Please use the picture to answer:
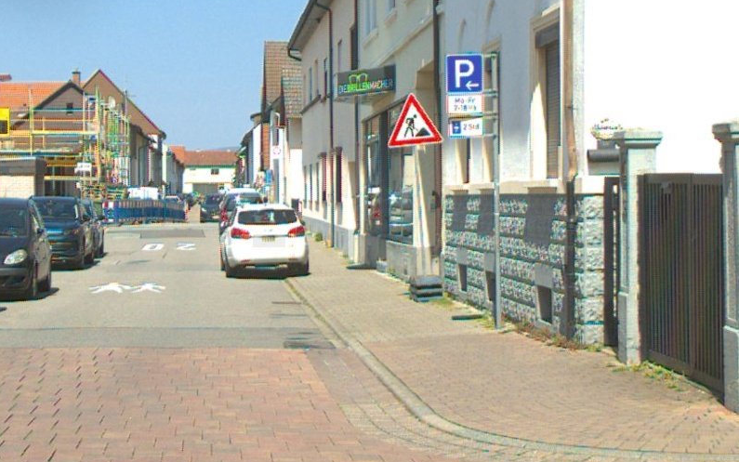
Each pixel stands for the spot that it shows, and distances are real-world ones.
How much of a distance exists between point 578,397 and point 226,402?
9.10ft

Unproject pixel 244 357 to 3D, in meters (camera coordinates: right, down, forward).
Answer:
(-1.30, 1.25, 15.58)

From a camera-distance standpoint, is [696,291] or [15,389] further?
[15,389]

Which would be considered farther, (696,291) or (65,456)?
(696,291)

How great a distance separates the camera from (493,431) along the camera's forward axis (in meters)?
9.97

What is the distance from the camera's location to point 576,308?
14.7m

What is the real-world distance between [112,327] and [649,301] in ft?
26.9

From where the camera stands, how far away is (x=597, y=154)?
562 inches

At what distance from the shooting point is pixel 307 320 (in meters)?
20.3

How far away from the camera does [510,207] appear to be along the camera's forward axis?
707 inches

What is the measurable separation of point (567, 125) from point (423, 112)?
1092cm

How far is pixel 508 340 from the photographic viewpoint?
52.3 feet

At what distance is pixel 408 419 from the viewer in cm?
1086

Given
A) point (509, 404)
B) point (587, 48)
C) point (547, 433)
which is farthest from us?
point (587, 48)

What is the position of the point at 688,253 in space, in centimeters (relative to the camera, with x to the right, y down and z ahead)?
(252, 17, 1204)

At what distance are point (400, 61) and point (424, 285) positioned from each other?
24.8ft

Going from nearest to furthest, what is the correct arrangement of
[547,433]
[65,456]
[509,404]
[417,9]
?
[65,456]
[547,433]
[509,404]
[417,9]

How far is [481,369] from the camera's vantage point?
529 inches

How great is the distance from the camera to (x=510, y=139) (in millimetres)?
18068

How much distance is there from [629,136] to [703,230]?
60.0 inches

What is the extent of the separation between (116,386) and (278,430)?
289cm

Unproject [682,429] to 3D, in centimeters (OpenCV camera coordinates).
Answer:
(199, 120, 969)

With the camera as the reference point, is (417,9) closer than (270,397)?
No
